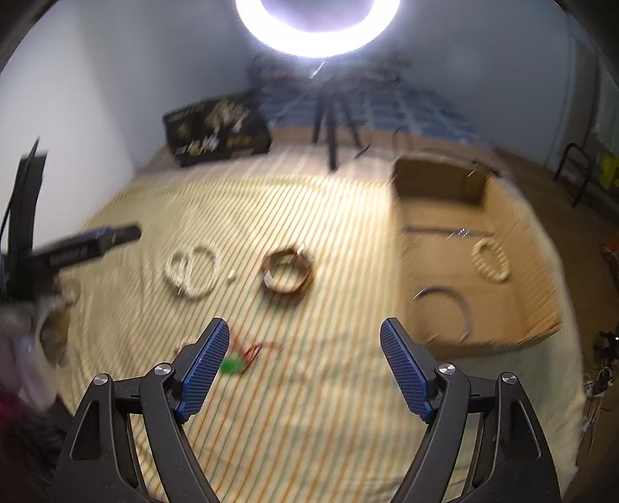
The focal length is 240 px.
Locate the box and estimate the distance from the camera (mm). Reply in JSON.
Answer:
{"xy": [437, 186], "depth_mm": 309}

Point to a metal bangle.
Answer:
[445, 313]

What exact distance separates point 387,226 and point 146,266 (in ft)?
1.145

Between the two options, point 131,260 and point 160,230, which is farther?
point 160,230

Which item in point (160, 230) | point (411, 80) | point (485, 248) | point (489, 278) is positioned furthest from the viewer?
point (411, 80)

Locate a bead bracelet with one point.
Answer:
[491, 259]

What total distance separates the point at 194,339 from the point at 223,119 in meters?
0.424

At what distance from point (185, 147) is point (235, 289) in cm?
39.7

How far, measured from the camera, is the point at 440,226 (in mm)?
280

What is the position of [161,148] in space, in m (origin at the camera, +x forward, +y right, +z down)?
(0.595, -0.452, -0.341)

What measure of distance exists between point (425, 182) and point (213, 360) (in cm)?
34.8

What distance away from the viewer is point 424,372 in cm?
6.9

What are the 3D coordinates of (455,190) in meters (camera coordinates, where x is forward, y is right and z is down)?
(0.305, 0.234, -0.104)

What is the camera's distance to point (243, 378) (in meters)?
0.196

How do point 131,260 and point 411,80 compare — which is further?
point 411,80

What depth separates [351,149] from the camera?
0.454 meters

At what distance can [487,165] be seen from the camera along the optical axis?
384 mm

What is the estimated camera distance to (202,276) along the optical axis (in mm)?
277

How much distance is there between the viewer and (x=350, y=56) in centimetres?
77.0

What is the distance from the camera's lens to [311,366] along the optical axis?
0.199 m
